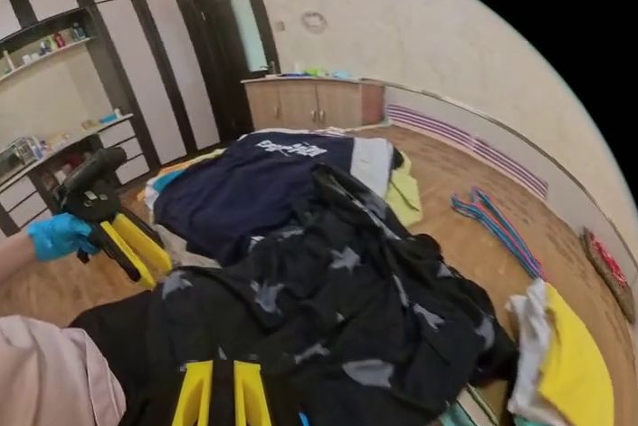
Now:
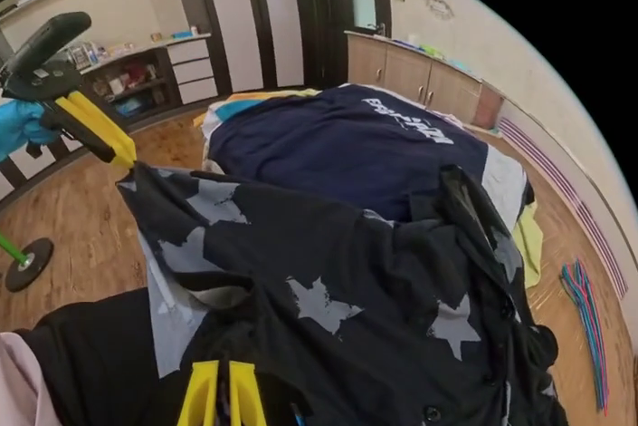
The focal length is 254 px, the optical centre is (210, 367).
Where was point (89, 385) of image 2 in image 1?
[112, 338]
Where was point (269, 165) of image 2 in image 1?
[197, 215]
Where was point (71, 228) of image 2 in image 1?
[48, 312]
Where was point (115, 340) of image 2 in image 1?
[123, 315]
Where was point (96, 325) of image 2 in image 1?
[110, 312]
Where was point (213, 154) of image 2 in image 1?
[157, 219]
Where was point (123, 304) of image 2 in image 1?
[124, 301]
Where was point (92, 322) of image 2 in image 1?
[107, 311]
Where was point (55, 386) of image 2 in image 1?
[92, 339]
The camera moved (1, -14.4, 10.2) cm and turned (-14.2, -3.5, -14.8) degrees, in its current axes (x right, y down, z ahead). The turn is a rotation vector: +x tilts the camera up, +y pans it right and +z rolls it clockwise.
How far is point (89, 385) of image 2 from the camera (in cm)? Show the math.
Match in image 1: (112, 338)
Lens distortion: too large to triangulate
Depth by eye ~ 17.2 cm
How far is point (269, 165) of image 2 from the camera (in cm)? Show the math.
Match in image 1: (197, 215)
Lens distortion: too large to triangulate
Depth by eye ~ 34.5 cm
